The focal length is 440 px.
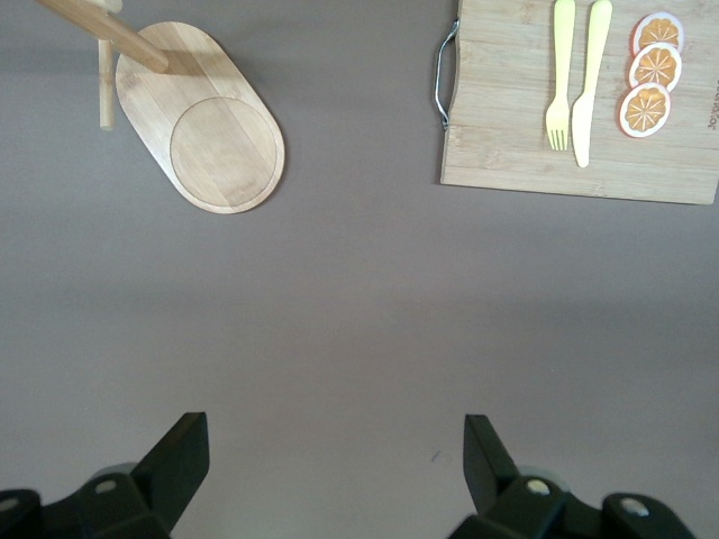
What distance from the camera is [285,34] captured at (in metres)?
0.48

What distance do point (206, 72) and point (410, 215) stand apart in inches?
10.91

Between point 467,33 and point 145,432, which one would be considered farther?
point 145,432

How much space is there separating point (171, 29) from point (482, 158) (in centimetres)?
36.7

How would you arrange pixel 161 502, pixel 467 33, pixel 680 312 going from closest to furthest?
pixel 161 502
pixel 467 33
pixel 680 312

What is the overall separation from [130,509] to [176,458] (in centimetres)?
2.9

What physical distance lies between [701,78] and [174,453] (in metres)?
0.63

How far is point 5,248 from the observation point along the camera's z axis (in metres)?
0.51

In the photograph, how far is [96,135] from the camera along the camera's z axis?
1.607ft

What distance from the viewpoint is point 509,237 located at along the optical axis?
53.1 centimetres

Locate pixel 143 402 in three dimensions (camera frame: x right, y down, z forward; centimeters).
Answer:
(-28.2, 16.4, 55.5)

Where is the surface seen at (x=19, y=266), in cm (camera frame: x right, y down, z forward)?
(-41.0, -0.9, 51.5)

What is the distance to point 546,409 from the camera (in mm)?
578

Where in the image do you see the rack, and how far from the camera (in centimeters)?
(208, 140), 48.6 centimeters

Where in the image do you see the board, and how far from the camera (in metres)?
[516,124], 0.489 metres

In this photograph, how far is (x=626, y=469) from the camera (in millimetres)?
601

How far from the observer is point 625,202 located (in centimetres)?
52.7

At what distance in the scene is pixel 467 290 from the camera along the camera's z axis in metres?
0.54

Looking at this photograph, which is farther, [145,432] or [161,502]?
[145,432]
